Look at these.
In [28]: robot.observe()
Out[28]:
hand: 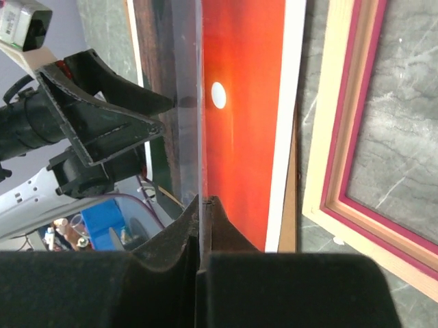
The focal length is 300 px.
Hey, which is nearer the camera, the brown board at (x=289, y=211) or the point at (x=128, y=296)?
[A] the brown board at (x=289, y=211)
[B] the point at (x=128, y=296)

B

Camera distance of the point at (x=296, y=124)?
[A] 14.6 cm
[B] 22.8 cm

B

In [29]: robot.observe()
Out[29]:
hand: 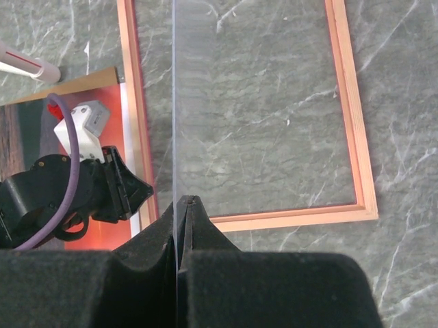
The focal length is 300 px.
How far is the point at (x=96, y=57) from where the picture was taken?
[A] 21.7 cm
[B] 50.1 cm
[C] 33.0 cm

B

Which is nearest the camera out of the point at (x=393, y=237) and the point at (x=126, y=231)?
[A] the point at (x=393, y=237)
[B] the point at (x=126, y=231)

A

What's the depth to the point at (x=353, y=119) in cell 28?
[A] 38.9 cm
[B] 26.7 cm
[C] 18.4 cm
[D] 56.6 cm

C

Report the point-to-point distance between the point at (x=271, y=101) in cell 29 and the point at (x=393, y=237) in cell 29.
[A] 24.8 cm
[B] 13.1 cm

A

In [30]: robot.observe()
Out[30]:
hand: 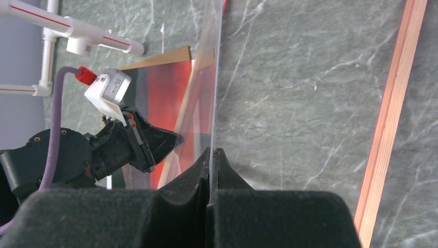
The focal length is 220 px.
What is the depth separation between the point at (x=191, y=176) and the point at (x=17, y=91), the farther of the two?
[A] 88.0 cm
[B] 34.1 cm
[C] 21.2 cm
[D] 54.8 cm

D

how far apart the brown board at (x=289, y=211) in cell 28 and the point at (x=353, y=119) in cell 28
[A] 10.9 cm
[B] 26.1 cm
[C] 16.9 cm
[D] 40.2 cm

A

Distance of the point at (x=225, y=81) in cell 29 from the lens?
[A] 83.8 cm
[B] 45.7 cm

B

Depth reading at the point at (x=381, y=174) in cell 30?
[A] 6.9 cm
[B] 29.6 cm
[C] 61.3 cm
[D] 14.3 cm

B

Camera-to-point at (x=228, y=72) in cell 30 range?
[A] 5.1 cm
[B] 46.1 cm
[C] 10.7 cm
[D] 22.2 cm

B

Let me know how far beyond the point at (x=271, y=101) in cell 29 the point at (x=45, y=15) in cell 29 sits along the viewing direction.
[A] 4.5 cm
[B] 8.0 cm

B

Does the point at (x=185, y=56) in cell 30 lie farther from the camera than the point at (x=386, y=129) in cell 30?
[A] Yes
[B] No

A

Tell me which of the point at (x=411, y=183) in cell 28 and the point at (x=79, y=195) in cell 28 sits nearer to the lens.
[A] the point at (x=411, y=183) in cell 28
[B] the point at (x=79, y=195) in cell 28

A

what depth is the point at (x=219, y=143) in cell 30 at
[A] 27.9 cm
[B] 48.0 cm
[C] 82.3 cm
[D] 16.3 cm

B

